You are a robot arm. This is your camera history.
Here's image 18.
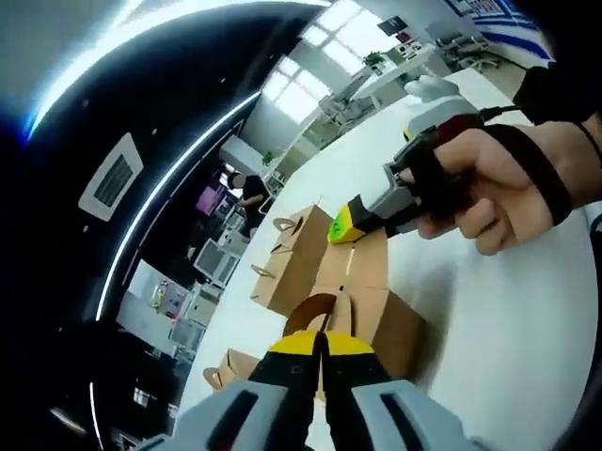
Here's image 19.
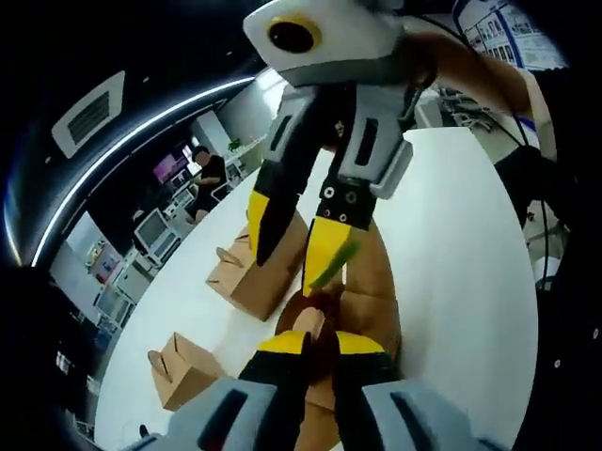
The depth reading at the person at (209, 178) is 2.1m.
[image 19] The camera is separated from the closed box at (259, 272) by 0.3m.
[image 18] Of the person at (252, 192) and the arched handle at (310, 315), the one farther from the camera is the person.
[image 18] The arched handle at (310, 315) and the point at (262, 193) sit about 2.5m from each other.
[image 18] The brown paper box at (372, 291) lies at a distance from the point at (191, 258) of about 2.8m.
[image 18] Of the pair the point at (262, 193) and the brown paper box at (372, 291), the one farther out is the point at (262, 193).
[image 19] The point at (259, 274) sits 0.3m from the camera.
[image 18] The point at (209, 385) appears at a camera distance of 0.5m.
